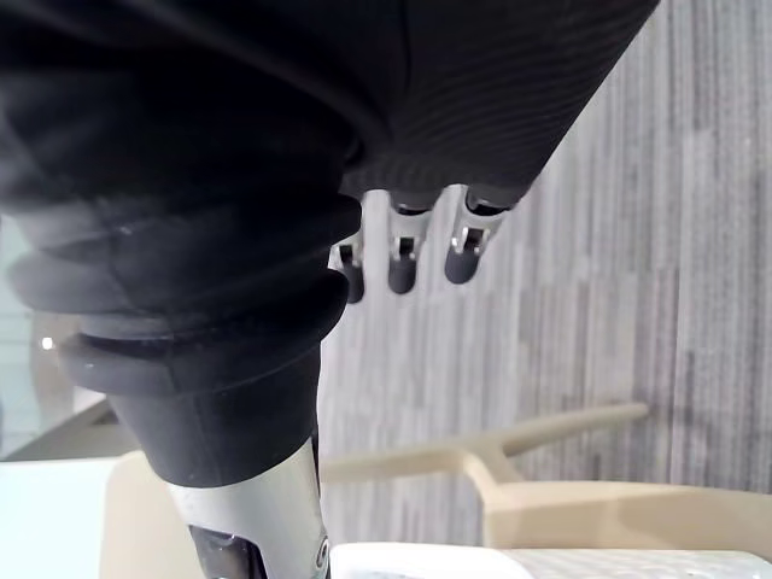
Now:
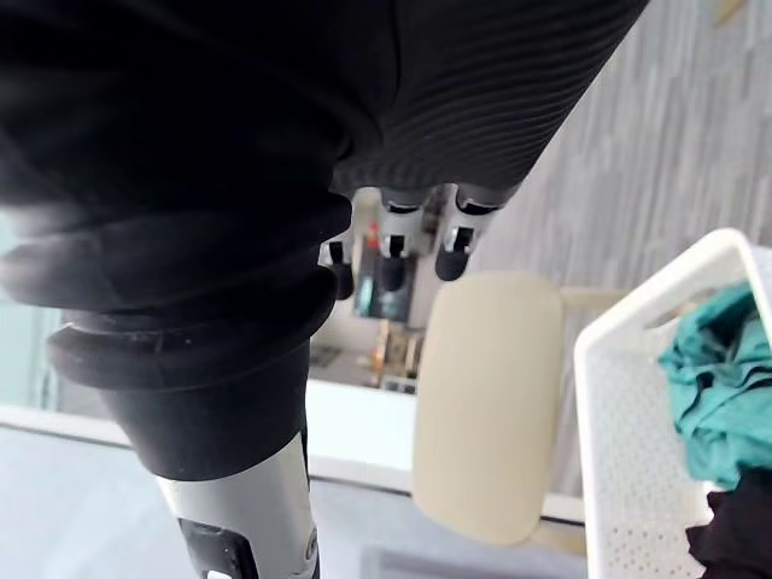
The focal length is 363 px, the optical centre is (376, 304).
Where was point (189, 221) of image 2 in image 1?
on the gripper
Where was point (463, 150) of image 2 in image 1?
on the gripper
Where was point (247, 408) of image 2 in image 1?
on the gripper
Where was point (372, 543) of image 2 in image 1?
out of view
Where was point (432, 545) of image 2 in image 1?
out of view
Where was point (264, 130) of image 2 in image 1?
on the gripper
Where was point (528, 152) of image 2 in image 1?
on the gripper
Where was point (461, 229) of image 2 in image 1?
on the gripper
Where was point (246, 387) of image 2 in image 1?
on the gripper
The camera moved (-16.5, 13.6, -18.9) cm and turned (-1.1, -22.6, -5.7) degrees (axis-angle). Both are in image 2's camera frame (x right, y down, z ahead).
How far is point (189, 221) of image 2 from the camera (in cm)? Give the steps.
Match in image 1: it moves with the camera, so can't triangulate
Depth by eye ≈ 4.9 cm
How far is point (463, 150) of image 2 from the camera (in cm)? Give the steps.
Match in image 1: it moves with the camera, so can't triangulate
Depth by eye ≈ 7.8 cm
